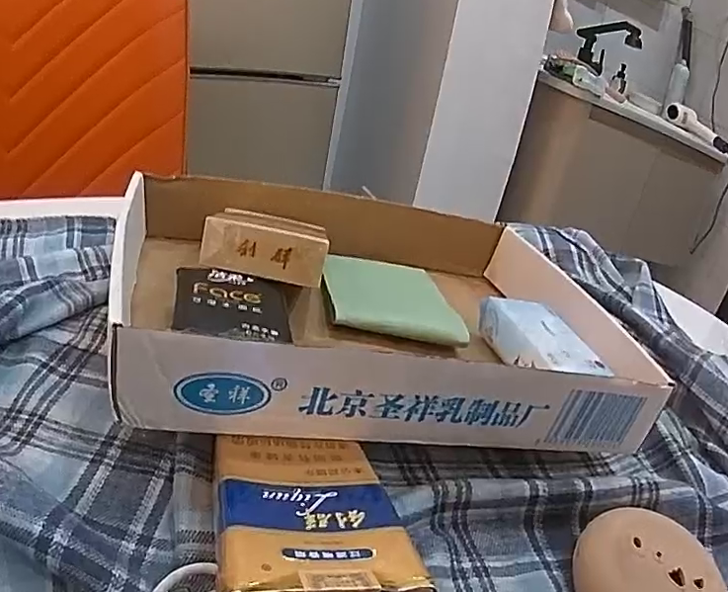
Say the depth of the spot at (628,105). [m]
1.467 m
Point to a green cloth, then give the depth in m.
(393,297), 0.322 m
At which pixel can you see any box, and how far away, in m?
(359,401), 0.206 m
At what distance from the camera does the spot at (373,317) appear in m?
0.294 m
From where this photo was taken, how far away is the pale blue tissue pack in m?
0.297 m
